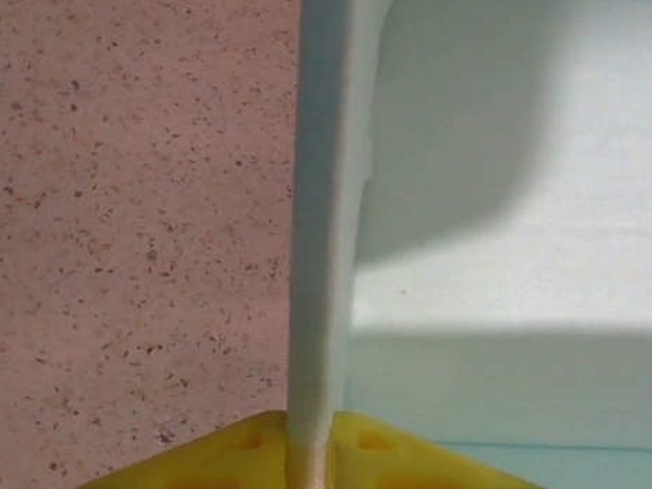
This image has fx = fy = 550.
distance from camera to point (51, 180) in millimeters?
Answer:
~220 mm
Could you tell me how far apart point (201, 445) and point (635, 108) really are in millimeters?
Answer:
~99 mm
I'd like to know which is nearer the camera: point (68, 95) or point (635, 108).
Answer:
point (635, 108)
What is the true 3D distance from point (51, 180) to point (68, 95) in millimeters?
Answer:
~41 mm
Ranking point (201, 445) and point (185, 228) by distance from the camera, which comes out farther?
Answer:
point (185, 228)
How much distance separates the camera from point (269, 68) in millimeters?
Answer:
~288 mm
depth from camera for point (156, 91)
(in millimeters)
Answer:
~254 mm
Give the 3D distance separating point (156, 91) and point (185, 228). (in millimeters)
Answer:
~69 mm
